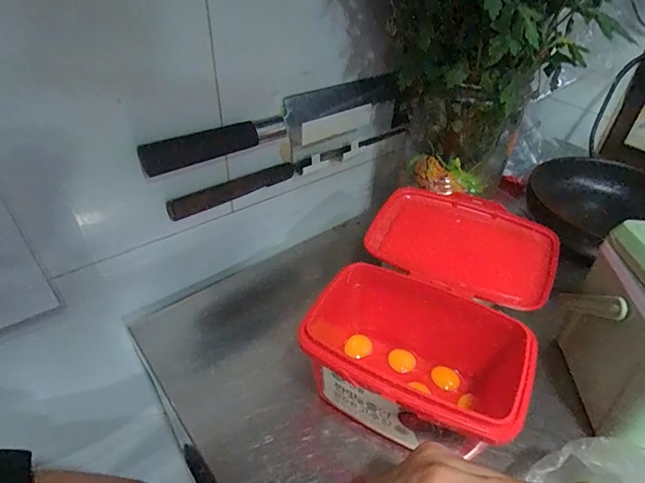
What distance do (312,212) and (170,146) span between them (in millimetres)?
222

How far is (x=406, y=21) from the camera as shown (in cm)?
43.4

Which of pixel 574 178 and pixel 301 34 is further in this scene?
pixel 574 178

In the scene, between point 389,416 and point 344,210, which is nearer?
point 389,416

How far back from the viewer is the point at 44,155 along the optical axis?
327 mm

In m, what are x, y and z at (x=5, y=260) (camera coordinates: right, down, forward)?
(-0.260, 0.016, 0.346)

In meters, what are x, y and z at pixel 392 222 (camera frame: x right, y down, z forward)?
(0.069, -0.019, 0.415)

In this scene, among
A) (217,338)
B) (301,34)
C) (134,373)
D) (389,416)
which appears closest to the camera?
(389,416)

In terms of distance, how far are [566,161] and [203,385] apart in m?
0.593

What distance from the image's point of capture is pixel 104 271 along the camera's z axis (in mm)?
413

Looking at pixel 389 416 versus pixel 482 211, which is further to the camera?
pixel 482 211

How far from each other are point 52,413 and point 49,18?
42.3 cm

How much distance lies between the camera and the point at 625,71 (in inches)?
25.04

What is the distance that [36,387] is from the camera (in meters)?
0.441

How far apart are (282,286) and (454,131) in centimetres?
28.7

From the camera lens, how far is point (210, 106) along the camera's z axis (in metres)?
0.399

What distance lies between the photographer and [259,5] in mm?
311

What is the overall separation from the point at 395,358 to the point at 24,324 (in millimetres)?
340

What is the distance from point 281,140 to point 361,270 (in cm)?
16.9

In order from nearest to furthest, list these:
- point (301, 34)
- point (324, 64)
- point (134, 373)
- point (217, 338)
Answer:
1. point (301, 34)
2. point (324, 64)
3. point (134, 373)
4. point (217, 338)

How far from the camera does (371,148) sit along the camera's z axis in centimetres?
54.0

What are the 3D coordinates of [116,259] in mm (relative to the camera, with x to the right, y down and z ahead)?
(-202, 17, 413)

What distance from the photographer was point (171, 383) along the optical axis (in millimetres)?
559
